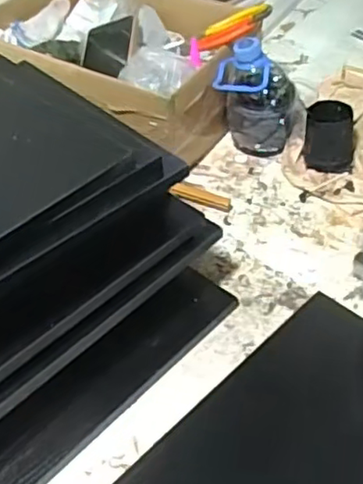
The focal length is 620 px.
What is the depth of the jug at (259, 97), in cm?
77.1
